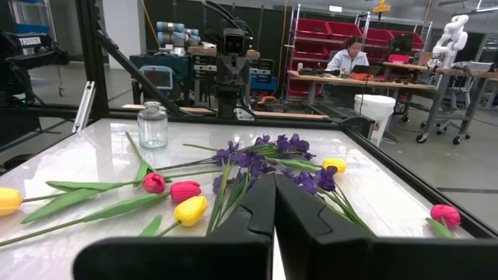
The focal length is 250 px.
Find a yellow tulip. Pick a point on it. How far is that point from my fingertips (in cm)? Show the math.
Where the fingertips would meet: at (274, 184), depth: about 10.9 cm
Yellow tulip: at (189, 210), depth: about 32.4 cm
Forward = object depth - fingertip depth = 32.4 - 10.9 = 21.5 cm
Right of the fingertips: about -8.9 cm
Down from the fingertips: about 7.1 cm
Straight-line distance = sqrt(forward^2 + right^2 + down^2) = sqrt(21.5^2 + (-8.9)^2 + 7.1^2) = 24.3 cm
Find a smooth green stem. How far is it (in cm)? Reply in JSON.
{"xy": [172, 226], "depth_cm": 31.7}
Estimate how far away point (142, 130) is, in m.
0.532
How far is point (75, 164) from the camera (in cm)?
45.3
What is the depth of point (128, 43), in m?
4.822
